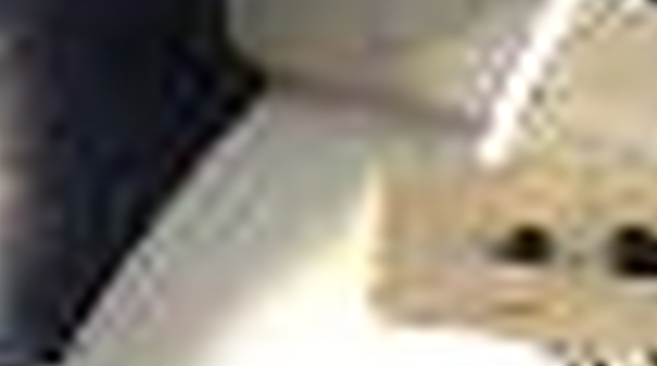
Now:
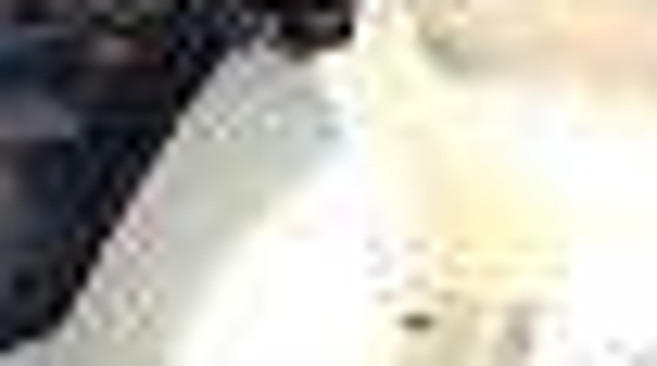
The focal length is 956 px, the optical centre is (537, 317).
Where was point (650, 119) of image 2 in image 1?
out of view
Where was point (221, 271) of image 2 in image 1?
[238, 320]
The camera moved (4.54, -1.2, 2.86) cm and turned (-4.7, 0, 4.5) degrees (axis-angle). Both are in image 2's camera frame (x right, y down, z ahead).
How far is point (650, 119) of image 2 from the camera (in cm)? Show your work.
In image 1: out of view, so can't triangulate
Depth by eye ≈ 249.9 cm
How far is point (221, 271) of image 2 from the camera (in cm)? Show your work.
In image 1: (238, 320)
Lens distortion: too large to triangulate
Depth by eye ≈ 327.9 cm
